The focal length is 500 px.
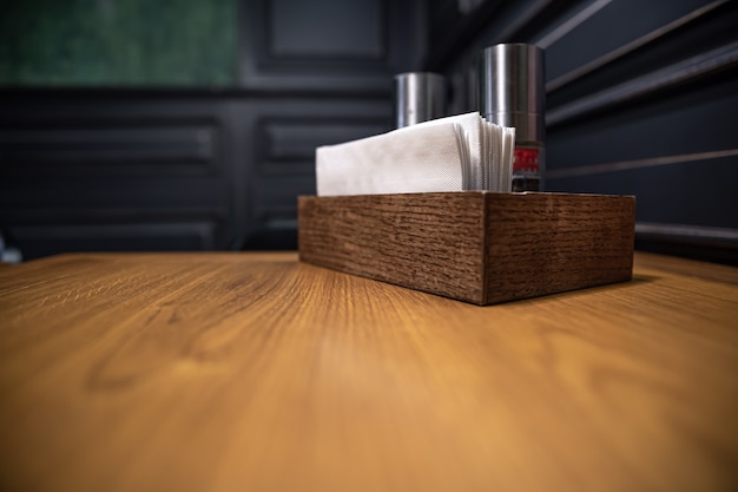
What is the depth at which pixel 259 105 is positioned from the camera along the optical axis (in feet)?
5.17

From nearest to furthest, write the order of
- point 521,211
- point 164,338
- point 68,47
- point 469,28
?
point 164,338
point 521,211
point 469,28
point 68,47

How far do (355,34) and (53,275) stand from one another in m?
1.34

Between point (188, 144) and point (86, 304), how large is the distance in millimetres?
1351

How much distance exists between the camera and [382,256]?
1.28ft

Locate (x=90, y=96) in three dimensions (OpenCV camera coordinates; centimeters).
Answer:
(-84, -45, 151)

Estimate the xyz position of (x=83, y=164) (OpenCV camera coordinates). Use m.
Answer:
(-0.86, -0.25, 1.51)

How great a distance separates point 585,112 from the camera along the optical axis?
74 centimetres

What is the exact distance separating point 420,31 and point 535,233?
142 cm

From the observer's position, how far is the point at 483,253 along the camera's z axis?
29 cm

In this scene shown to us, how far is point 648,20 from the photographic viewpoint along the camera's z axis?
0.61 metres

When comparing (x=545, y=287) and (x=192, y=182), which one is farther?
(x=192, y=182)

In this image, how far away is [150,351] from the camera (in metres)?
0.21

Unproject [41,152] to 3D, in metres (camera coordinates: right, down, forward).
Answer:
(-0.98, -0.28, 1.51)

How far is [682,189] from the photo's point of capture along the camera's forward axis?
0.58m

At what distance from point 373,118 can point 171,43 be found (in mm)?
654

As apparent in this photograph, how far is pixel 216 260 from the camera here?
579 millimetres

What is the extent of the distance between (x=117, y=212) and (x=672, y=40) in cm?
146

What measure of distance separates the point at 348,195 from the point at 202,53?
52.1 inches

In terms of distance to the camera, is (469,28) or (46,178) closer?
(469,28)

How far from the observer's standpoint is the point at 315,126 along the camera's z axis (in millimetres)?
1591

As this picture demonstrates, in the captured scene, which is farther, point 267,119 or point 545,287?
point 267,119

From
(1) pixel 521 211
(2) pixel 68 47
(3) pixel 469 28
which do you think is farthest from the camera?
(2) pixel 68 47
